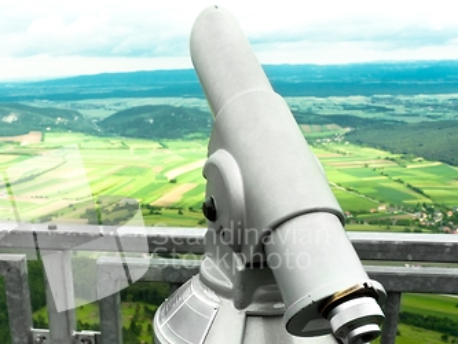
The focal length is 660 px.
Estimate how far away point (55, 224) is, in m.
1.425
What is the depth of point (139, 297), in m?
1.461
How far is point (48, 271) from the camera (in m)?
1.452
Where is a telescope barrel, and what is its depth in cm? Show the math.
Pixel: (277, 191)
Opposite edges: (200, 15), (348, 343)
Span in pixels = √((348 - 200)² + (343 - 15)²) = 360 px
True span ≈ 55.7 cm
Distance = focal length × true span / span in pixels = 660 × 55.7 / 360 = 102.1 cm
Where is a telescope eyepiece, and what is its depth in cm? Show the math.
Pixel: (356, 321)
Opposite edges: (330, 324), (383, 317)
Span in pixels = √((383 - 330)² + (324 - 317)²) = 53 px
True span ≈ 7.5 cm
Distance = focal length × true span / span in pixels = 660 × 7.5 / 53 = 93.4 cm
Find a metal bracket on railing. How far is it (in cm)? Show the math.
Pixel: (79, 339)
Opposite edges: (32, 337), (98, 340)
Span in pixels = √((98 - 32)² + (340 - 337)²) = 66 px
True span ≈ 15.2 cm
Distance = focal length × true span / span in pixels = 660 × 15.2 / 66 = 152.0 cm
